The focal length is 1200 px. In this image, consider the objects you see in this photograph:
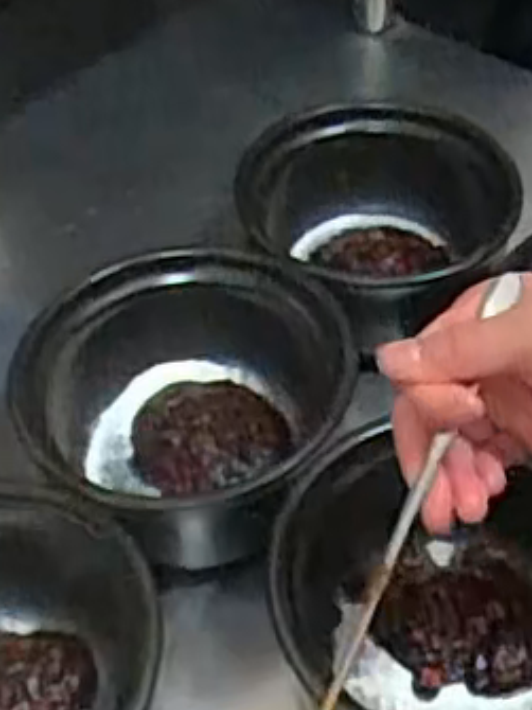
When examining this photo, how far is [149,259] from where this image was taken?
2.225ft

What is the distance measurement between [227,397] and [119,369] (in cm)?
6.5

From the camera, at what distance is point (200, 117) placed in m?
0.964

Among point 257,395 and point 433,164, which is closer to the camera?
point 257,395

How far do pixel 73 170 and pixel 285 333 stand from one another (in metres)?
0.302

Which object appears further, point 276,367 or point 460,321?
point 276,367

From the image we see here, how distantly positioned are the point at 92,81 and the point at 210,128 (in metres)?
0.101

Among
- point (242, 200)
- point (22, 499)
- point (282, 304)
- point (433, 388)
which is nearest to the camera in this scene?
point (433, 388)

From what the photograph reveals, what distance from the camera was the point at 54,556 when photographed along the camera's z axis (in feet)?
1.930

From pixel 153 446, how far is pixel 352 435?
14.2 cm

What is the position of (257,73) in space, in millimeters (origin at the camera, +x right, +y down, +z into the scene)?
(-8, -237, 996)

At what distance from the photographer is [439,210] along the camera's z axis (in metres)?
0.796

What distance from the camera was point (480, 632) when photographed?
1.927 feet

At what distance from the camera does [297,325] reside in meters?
0.670

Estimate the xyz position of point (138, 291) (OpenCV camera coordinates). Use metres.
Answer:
(-0.070, -0.036, 0.678)

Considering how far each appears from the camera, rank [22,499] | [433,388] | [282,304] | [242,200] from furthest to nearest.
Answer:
1. [242,200]
2. [282,304]
3. [22,499]
4. [433,388]

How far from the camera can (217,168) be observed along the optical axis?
94.6 centimetres

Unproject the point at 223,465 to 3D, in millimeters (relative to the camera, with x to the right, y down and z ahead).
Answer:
(-22, 59, 674)

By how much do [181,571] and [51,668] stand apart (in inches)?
2.90

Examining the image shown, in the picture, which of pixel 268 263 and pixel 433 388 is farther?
pixel 268 263

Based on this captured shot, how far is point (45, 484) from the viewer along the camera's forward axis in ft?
1.910

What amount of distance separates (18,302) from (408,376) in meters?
0.464

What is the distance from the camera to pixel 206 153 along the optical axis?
0.949 metres
